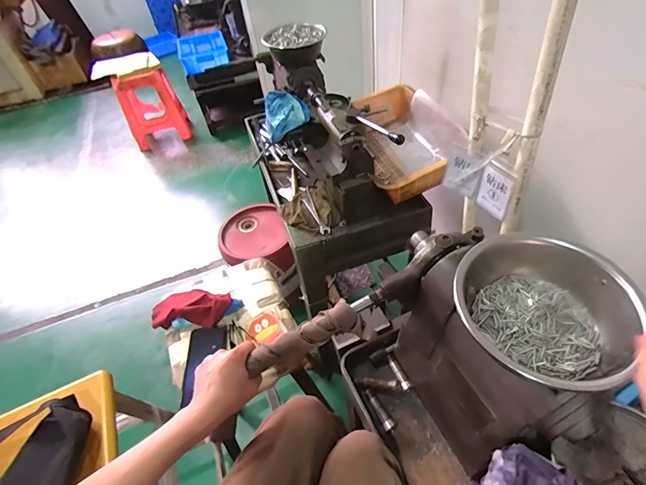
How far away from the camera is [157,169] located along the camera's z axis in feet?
8.617

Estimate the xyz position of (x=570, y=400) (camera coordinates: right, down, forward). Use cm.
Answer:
(25.2, 16.1, 36.2)

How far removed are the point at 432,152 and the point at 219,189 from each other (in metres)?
1.705

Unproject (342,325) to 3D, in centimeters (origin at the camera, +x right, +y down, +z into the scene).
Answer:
(2.7, 11.5, 50.8)

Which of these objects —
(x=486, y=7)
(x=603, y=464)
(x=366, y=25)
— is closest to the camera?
(x=603, y=464)

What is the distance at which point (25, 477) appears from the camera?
0.571 metres

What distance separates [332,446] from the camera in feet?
1.689

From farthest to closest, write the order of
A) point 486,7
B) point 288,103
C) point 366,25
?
1. point 366,25
2. point 288,103
3. point 486,7

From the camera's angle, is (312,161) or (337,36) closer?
(312,161)

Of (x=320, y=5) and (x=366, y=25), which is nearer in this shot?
(x=366, y=25)

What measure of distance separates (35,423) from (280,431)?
45.7 centimetres

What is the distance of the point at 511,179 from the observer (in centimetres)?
56.3

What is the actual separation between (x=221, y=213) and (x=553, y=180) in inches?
77.85

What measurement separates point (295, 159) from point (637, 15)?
893mm

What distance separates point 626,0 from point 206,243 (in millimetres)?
2616

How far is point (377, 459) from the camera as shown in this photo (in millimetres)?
473

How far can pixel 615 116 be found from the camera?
2.093 ft

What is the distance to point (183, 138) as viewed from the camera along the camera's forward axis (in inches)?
106.81

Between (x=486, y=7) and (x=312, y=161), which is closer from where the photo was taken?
(x=486, y=7)

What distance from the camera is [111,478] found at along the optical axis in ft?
1.211

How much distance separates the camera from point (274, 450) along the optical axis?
474 millimetres

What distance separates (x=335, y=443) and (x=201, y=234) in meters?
2.520

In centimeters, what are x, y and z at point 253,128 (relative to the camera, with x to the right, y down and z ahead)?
(-25.1, -41.7, 134.5)
